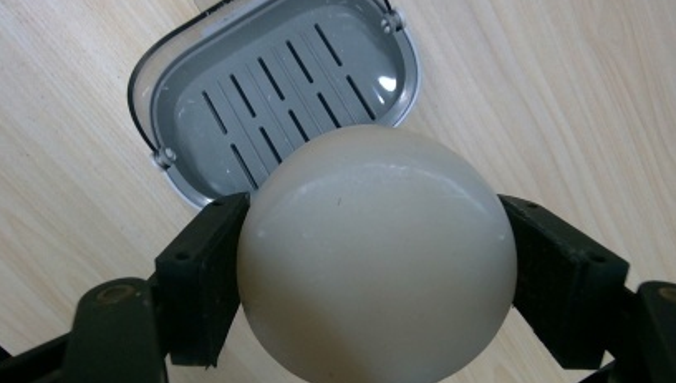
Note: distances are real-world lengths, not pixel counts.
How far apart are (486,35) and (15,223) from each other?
0.30m

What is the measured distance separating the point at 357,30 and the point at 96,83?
5.70 inches

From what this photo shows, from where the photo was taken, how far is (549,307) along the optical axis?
76mm

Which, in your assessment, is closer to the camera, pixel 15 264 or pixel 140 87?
pixel 140 87

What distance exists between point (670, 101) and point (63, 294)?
41.3 cm

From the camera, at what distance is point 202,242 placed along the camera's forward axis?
0.07 m

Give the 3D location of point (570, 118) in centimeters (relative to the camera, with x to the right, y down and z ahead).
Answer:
(15.3, -4.8, 23.5)

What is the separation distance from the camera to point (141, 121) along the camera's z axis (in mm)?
171

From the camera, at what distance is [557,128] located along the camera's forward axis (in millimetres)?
236

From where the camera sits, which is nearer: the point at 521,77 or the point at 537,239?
the point at 537,239

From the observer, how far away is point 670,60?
0.769 feet

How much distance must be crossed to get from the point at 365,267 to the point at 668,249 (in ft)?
1.02

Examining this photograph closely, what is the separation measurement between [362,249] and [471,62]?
0.18 metres

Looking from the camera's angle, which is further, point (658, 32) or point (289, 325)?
point (658, 32)

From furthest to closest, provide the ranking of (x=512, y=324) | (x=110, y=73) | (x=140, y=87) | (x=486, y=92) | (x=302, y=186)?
1. (x=512, y=324)
2. (x=486, y=92)
3. (x=110, y=73)
4. (x=140, y=87)
5. (x=302, y=186)

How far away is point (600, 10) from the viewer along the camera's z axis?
221 millimetres

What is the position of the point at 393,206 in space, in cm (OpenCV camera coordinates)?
(1.1, 0.3, 7.4)

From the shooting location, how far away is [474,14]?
0.21 m

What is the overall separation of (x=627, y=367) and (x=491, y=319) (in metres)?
0.03

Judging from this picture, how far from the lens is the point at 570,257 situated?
7.0cm

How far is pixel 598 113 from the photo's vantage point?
237mm

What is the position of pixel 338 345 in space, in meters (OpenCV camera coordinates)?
(0.000, 0.036, 0.084)

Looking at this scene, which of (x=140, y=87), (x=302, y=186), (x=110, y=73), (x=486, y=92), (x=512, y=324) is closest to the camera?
(x=302, y=186)
